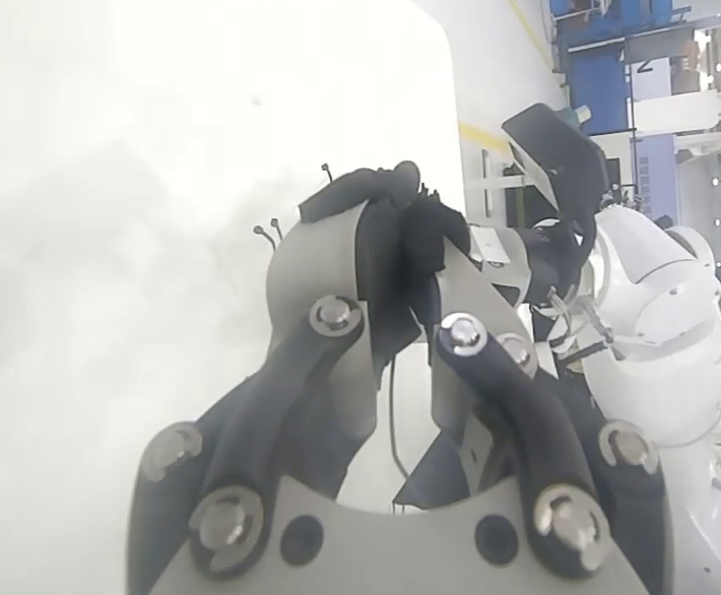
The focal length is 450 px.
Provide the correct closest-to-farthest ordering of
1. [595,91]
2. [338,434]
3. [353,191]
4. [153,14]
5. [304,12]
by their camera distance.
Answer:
[338,434] → [353,191] → [153,14] → [304,12] → [595,91]

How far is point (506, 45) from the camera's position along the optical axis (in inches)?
136.35

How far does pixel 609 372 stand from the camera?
390 millimetres

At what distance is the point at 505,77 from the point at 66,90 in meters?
3.92

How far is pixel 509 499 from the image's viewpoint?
0.227 ft

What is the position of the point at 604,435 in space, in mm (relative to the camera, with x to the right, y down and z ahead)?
(41, 22, 76)

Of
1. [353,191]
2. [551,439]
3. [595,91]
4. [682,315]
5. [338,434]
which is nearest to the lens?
[551,439]

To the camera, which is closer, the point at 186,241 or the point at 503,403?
the point at 503,403

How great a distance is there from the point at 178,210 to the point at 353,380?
23.7 cm

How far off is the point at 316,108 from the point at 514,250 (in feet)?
0.75

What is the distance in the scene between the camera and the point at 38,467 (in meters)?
0.25

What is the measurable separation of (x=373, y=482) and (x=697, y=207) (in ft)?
22.37

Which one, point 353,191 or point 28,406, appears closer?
point 353,191

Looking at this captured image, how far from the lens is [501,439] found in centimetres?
7.9

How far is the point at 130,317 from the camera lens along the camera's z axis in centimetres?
27.5

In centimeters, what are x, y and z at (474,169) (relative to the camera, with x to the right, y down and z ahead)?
(78.5, -88.5, 287.0)

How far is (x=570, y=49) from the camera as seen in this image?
15.510ft

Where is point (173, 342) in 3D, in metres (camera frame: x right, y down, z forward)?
(-0.110, 0.022, 0.299)

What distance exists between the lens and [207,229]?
313 millimetres

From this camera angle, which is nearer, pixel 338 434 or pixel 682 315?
pixel 338 434

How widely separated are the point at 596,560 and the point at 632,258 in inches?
13.11

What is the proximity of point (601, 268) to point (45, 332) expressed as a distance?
0.33 m

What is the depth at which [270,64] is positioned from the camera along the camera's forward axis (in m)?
0.35
